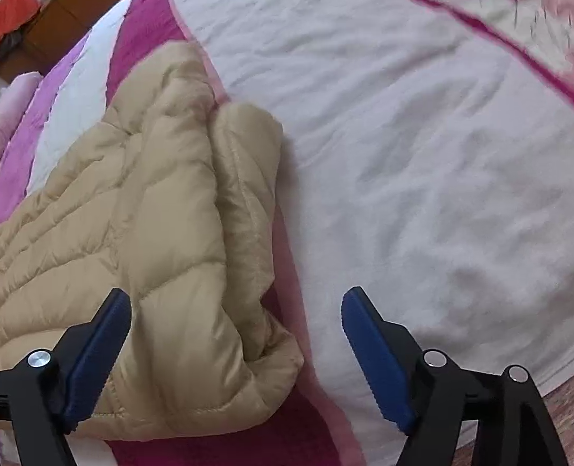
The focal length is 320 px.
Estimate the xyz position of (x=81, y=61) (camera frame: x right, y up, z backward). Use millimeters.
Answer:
(-640, 550, -776)

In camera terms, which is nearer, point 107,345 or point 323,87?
point 107,345

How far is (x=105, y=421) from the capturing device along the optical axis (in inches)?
4.84

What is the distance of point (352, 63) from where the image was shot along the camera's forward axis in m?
0.221

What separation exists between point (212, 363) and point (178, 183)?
7.6cm

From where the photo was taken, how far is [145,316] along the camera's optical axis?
0.116 metres

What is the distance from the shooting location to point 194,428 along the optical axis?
10.9 cm

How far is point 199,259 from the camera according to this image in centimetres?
11.7

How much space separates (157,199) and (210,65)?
26.0 cm

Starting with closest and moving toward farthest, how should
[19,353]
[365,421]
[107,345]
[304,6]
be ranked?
[107,345]
[365,421]
[19,353]
[304,6]

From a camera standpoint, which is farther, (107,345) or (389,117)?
(389,117)

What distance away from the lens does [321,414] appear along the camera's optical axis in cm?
14.2

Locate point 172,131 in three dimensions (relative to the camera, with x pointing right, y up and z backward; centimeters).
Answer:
(-5.6, 5.1, -14.8)

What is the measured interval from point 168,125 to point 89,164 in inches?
4.46

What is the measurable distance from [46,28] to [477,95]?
2504 millimetres

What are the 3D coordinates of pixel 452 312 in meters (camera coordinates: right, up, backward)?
(0.074, -0.035, -0.128)

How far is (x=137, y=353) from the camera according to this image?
0.370 ft

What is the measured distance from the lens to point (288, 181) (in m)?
0.203

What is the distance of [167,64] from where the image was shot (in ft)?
0.635

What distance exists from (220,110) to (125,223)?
0.276 feet

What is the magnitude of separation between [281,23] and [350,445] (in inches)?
14.01

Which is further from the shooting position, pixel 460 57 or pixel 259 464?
pixel 460 57

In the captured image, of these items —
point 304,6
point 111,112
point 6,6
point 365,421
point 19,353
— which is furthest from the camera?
point 6,6
